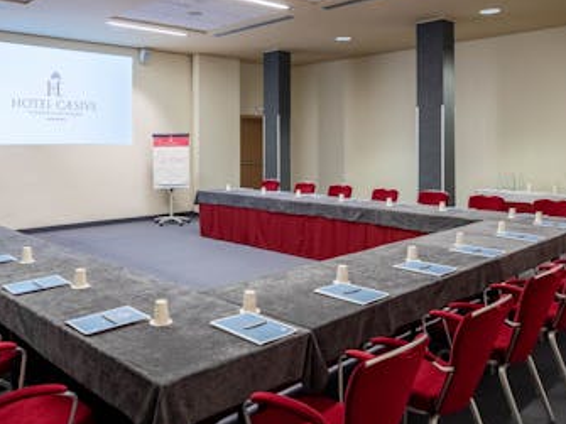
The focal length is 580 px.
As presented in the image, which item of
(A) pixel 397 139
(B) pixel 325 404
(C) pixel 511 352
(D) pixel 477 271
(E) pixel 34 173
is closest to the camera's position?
(B) pixel 325 404

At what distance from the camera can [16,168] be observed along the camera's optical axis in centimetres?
867

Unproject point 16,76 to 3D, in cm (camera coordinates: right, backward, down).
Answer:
(-408, -847, -207)

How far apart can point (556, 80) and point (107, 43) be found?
7.10 m

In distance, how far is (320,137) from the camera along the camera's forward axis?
12.3 metres

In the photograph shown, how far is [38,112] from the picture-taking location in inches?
344

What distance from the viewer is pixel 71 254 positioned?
12.2 ft

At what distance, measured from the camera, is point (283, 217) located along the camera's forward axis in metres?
7.51

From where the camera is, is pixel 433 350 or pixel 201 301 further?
pixel 433 350

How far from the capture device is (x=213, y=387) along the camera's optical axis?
75.3 inches

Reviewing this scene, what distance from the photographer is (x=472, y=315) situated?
2.15 meters

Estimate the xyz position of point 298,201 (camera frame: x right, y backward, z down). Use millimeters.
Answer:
(178, -7323, -131)

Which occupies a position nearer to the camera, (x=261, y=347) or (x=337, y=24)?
(x=261, y=347)

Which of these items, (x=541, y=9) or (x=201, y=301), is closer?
(x=201, y=301)

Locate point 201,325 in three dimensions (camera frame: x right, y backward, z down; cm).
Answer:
(-33, -232, 46)

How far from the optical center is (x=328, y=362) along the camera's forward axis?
2.43m

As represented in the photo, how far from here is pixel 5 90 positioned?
27.6ft

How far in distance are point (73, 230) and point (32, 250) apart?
18.8ft

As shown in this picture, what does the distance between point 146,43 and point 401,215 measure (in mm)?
5740

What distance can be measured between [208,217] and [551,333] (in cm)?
593

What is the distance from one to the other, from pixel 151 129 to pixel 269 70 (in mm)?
2437

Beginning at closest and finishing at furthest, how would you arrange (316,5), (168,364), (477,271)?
(168,364)
(477,271)
(316,5)

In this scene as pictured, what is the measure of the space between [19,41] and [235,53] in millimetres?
3908
